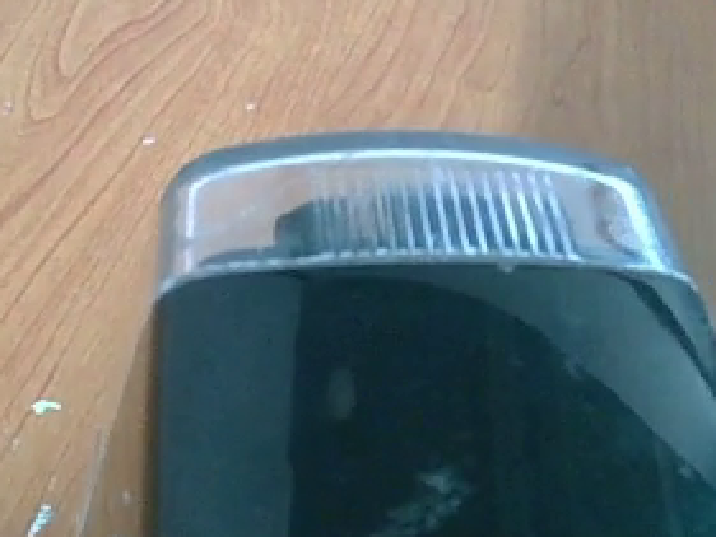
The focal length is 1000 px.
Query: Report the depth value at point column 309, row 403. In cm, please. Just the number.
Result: 6.4
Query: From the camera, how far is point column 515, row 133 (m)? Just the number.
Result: 0.434
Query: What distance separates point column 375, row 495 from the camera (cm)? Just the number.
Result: 6.1
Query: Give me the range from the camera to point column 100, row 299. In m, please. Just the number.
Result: 0.302
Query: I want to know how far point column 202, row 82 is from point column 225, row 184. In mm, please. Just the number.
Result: 317
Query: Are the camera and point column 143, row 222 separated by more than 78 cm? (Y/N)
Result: N
